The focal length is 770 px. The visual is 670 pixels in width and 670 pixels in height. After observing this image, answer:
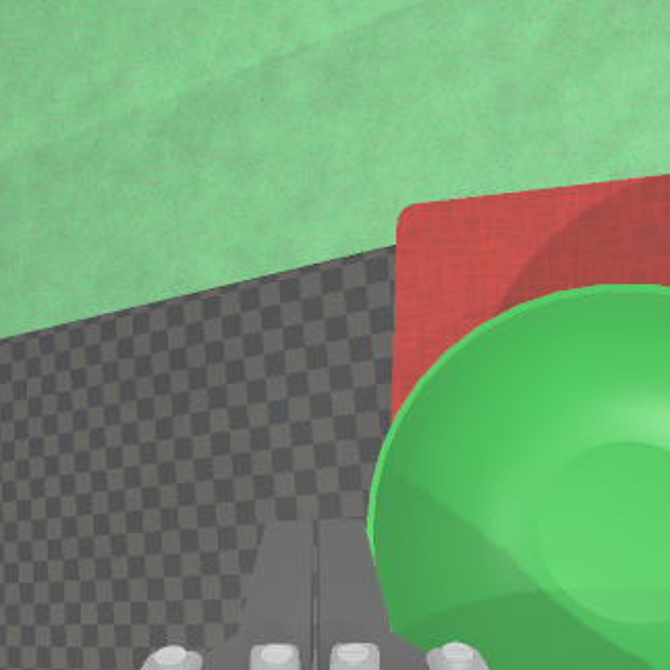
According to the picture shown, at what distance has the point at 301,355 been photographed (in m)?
0.425

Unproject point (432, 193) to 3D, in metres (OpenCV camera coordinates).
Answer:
(0.139, -0.199, 1.105)

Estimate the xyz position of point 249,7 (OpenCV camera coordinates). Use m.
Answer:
(-0.140, -0.537, 1.304)

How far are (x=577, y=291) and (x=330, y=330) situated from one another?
158 mm

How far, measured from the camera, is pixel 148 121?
1.375 m

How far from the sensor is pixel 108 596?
18.27 inches

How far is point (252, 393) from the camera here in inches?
17.18

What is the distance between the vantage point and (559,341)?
12.72 inches

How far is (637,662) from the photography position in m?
0.317

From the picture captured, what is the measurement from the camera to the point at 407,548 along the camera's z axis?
33.2cm

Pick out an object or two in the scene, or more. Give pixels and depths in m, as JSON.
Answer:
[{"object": "bowl", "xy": [660, 548], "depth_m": 0.323}]

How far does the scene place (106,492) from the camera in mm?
476

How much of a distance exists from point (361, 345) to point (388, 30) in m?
0.896
